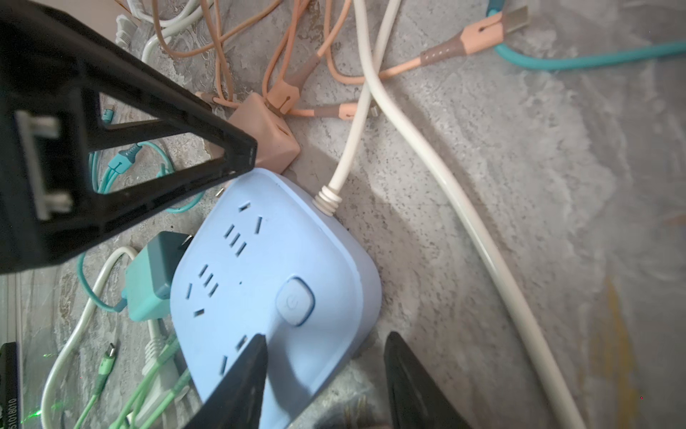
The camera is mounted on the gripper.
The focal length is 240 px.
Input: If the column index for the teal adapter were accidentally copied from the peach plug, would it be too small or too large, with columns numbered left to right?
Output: too large
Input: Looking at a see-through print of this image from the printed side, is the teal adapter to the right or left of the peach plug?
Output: left
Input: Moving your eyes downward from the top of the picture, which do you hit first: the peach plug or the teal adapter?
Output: the peach plug
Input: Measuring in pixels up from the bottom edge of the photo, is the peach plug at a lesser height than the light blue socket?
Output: no
